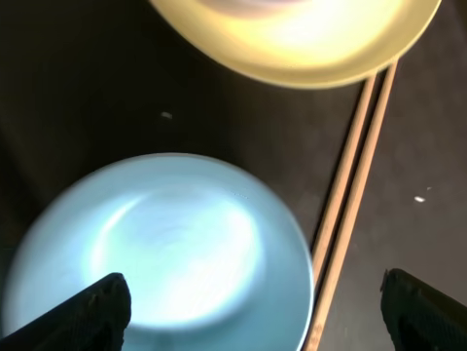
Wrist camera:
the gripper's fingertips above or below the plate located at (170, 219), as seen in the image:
Below.
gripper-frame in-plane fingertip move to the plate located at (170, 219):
Left 4.4 centimeters; down 2.5 centimeters.
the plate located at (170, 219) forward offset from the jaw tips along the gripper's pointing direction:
7.4 centimeters.
